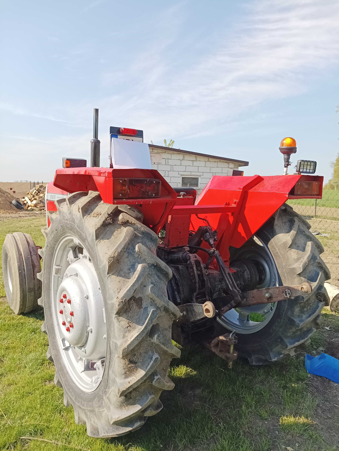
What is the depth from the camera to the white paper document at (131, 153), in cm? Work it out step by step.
Edge pixels: (111, 154), (150, 154)
True size parallel to the image plane ≈ 34.0 cm
Size in pixels = 150 − 111 = 39 px
Focal length ≈ 320 px
Depth = focal length × true size / size in pixels = 320 × 34.0 / 39 = 279.0 cm
